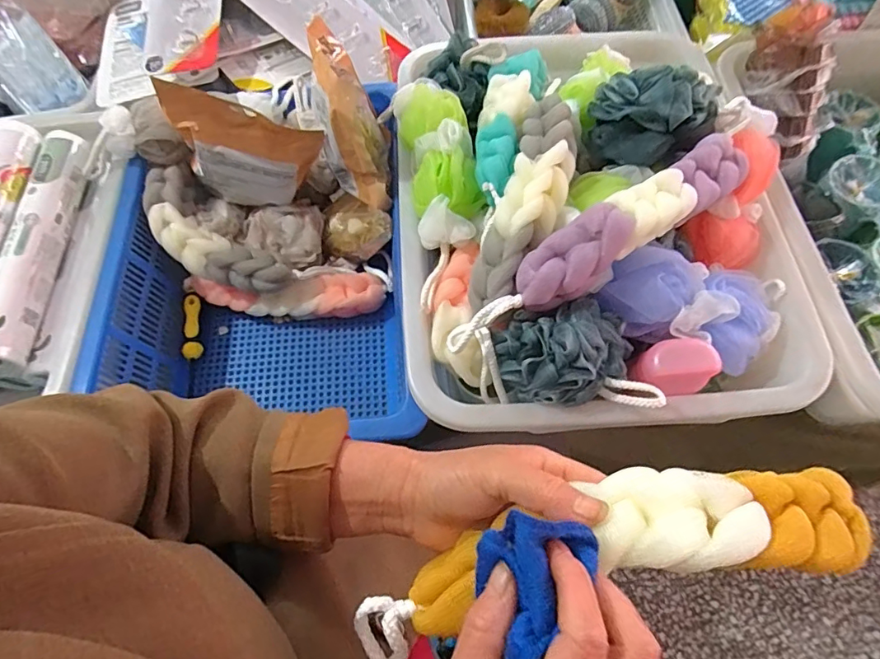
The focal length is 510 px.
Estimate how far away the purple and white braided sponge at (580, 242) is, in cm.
47.1
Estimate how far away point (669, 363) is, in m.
0.449
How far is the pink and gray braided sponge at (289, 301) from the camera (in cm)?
67.1
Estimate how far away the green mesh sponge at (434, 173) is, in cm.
55.4
